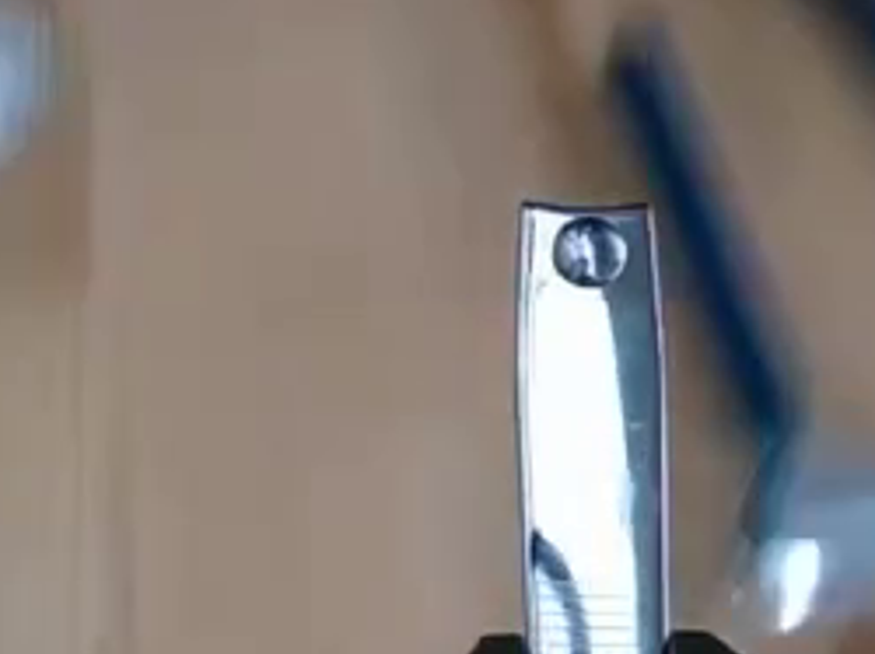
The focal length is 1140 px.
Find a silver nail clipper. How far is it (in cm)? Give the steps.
Location: (593, 354)
Edge pixels: (525, 611), (665, 608)
Size in the image = √((665 − 525)² + (611 − 608)²) = 140 px
Actual size ≈ 1.2 cm
Distance from the camera = focal length × actual size ÷ size in the image = 1140 × 1.2 ÷ 140 = 9.8 cm
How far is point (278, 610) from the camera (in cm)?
16.8
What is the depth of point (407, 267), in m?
0.199
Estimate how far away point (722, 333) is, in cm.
18.9
